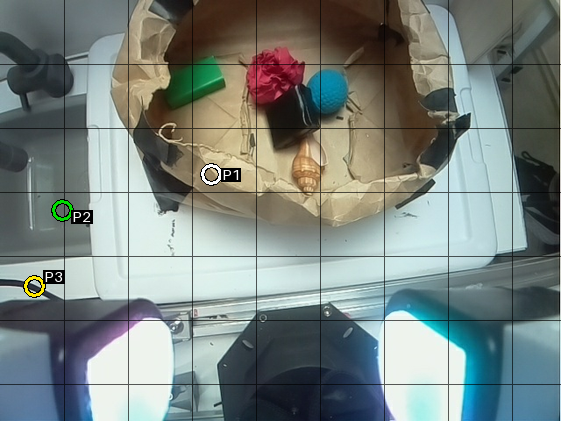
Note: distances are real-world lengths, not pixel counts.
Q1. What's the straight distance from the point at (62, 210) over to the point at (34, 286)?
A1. 8.5 cm.

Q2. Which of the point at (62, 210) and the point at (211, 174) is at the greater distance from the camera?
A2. The point at (62, 210).

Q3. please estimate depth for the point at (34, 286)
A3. 28.5 cm.

